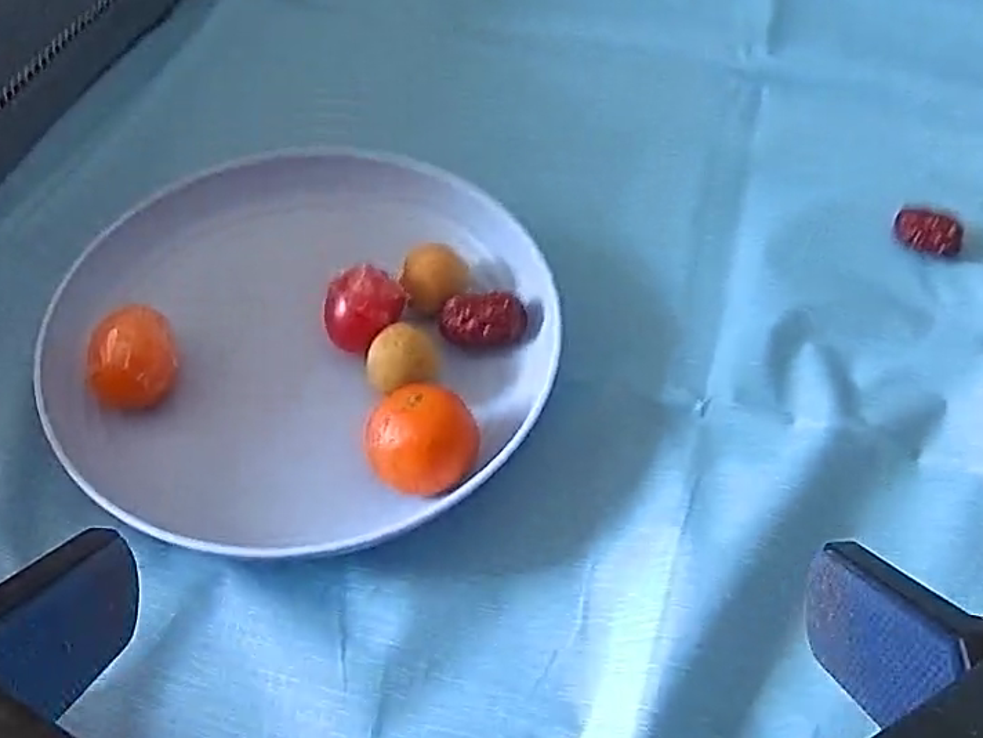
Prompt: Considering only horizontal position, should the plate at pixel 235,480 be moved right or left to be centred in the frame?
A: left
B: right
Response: B

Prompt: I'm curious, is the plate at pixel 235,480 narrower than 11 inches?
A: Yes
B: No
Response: A

